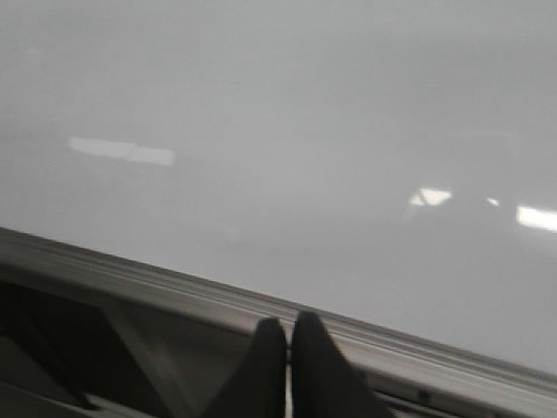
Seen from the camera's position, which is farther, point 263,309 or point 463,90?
point 263,309

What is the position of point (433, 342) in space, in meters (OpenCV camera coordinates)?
(0.061, 0.052, 0.212)

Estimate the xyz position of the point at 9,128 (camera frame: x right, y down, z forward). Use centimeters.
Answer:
(-13.3, -4.0, 27.4)

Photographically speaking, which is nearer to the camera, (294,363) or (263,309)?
(294,363)

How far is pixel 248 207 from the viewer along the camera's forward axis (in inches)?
9.29

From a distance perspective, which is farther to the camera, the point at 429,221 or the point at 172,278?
the point at 172,278

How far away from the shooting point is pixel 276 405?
3.13 inches

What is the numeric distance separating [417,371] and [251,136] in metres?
0.12

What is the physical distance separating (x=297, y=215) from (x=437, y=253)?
0.06m

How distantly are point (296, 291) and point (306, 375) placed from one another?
144 mm

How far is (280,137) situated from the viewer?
0.23 meters

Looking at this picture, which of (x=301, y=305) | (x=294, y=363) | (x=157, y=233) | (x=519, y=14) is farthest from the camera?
(x=157, y=233)

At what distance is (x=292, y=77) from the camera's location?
0.22m

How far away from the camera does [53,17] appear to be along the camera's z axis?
0.845 ft

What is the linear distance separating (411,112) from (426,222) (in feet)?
0.14

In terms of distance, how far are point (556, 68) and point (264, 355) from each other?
0.528 feet

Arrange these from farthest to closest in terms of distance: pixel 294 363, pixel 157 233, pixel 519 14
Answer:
pixel 157 233 → pixel 519 14 → pixel 294 363

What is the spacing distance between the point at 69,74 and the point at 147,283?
0.10 m

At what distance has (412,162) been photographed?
212mm

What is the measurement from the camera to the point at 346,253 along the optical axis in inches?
8.82

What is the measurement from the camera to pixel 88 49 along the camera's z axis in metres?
0.25

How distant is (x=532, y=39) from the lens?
0.19 m

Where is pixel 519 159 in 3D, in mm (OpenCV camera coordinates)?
(90, -18, 200)
